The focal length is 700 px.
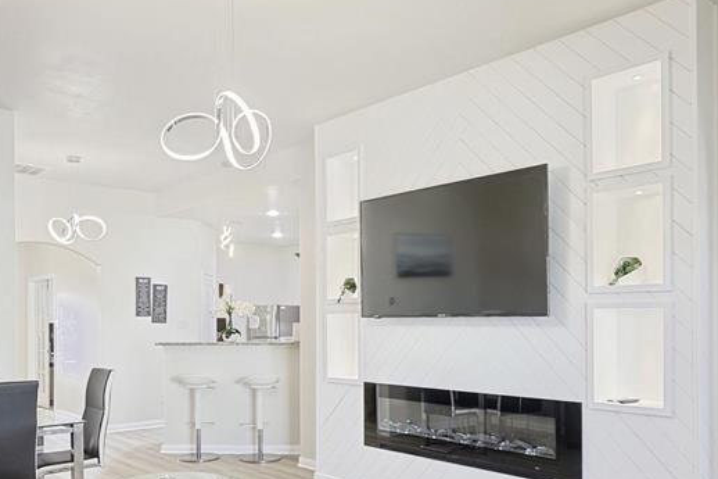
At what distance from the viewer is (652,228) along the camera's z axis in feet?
13.7

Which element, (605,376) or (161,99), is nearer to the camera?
(605,376)

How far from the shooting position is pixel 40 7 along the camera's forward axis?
12.8ft

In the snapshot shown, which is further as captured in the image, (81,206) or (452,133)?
(81,206)

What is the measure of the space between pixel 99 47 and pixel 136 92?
0.81m

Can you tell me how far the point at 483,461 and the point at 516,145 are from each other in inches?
82.2

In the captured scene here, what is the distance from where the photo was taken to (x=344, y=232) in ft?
19.3

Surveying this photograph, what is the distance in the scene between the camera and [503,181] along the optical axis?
179 inches

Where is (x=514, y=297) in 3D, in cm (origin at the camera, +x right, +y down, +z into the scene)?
(97, 38, 441)

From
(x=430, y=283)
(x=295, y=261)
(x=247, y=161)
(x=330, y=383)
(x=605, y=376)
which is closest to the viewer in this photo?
(x=605, y=376)

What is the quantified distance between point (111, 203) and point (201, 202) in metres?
1.29

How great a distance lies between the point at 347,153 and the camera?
19.5 feet

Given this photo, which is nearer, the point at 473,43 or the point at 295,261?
the point at 473,43

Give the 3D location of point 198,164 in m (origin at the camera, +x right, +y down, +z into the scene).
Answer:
(-1.76, -0.79, 7.70)

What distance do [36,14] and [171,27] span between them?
74 cm

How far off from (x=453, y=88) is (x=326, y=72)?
896mm

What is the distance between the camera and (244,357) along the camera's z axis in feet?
23.8

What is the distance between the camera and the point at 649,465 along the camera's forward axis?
376 cm

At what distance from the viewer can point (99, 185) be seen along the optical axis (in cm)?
864

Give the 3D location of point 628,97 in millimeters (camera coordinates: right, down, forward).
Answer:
(1578, -810, 4333)

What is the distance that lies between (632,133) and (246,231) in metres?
7.61

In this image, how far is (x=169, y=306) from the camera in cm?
933

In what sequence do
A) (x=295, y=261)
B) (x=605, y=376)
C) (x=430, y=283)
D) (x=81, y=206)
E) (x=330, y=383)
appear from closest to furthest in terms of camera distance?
1. (x=605, y=376)
2. (x=430, y=283)
3. (x=330, y=383)
4. (x=81, y=206)
5. (x=295, y=261)
